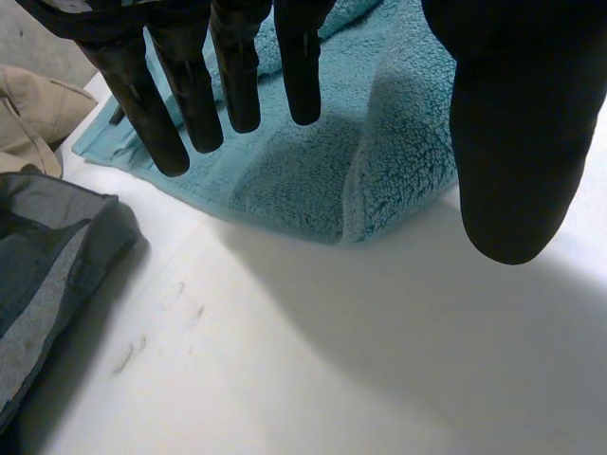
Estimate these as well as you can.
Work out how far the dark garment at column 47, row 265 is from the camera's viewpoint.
20.0cm.
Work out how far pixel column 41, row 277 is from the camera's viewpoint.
20.0cm.
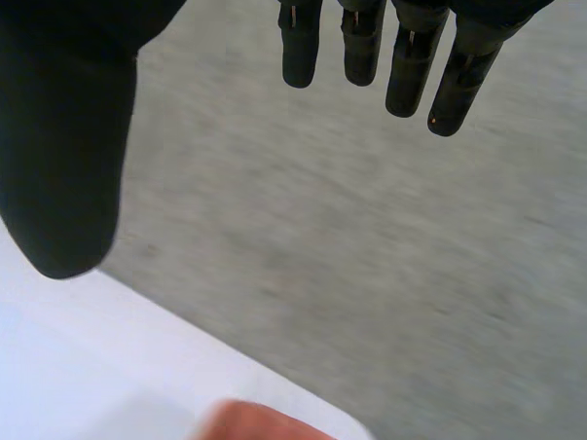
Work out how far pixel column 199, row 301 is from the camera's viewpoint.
60.9cm.
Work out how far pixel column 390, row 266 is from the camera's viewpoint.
56.3cm.
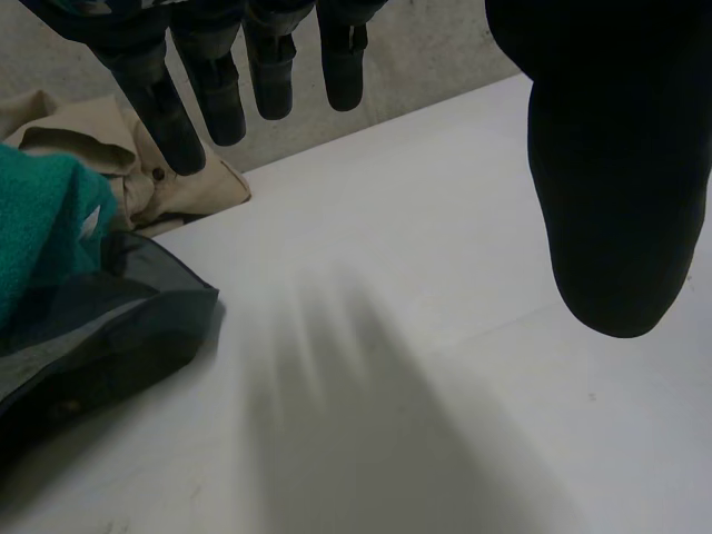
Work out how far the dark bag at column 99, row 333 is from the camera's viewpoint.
21.0cm.
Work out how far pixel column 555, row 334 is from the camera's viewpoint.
21.6cm.
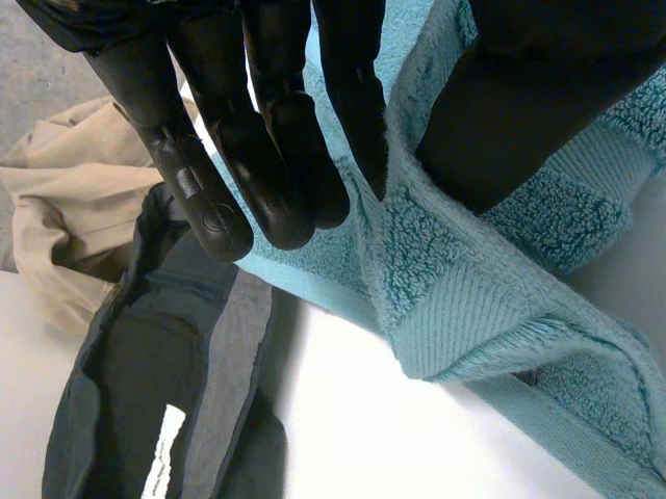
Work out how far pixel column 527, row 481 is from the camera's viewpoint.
15.1cm.
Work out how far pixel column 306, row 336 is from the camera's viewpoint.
23.7cm.
